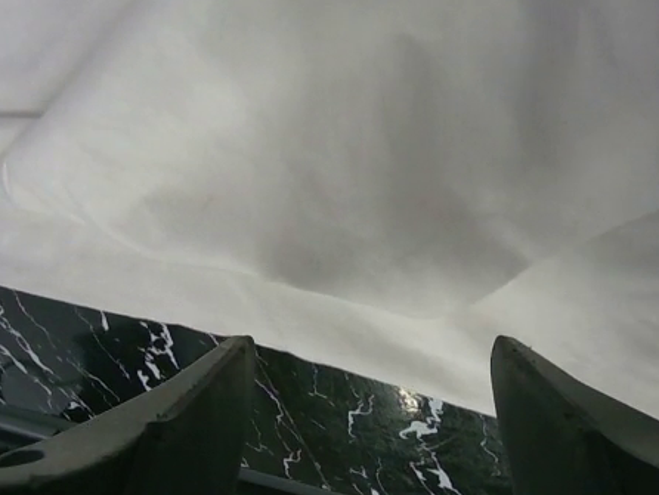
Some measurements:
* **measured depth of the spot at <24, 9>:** 8 in
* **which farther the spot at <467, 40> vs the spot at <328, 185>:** the spot at <328, 185>
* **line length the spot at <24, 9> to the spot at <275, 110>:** 4 in
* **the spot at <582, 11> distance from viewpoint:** 5 in
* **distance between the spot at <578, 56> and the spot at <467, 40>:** 1 in
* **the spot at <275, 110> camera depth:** 7 in
